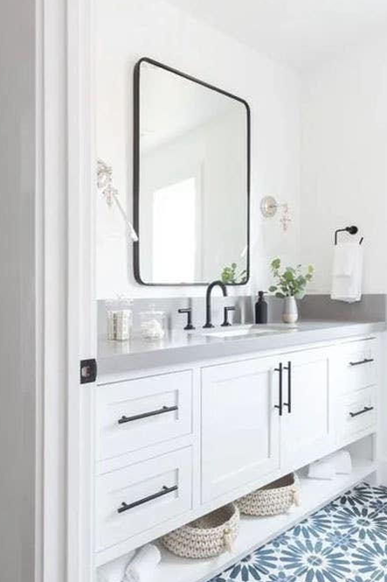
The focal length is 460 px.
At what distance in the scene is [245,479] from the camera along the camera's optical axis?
1778mm

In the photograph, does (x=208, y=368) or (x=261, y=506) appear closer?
(x=208, y=368)

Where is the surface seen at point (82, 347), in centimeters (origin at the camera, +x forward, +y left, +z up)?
(109, 26, -13)

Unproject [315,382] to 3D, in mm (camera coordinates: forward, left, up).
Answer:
(2147, -570, -428)

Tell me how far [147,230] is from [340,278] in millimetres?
1181

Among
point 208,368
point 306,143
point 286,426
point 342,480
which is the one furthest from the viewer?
point 306,143

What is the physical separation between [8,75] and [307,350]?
1.56 meters

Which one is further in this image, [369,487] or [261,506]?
[369,487]

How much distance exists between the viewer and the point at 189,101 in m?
2.38

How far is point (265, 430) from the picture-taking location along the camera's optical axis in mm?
1875

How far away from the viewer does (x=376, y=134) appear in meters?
2.66

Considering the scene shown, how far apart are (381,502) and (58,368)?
6.81 feet

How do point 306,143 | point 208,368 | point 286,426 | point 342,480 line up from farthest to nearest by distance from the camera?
1. point 306,143
2. point 342,480
3. point 286,426
4. point 208,368

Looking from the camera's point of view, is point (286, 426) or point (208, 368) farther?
point (286, 426)

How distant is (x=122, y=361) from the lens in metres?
1.34

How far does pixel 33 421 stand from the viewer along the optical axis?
1045 mm

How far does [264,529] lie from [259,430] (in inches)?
18.4

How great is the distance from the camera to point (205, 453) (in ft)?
5.30

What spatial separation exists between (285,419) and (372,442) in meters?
0.95

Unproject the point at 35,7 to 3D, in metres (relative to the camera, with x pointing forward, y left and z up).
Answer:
(1.03, 0.35, 0.62)

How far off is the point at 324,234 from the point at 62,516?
2.31 meters

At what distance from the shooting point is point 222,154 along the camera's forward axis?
253 centimetres

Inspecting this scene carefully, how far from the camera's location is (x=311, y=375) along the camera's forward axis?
212cm
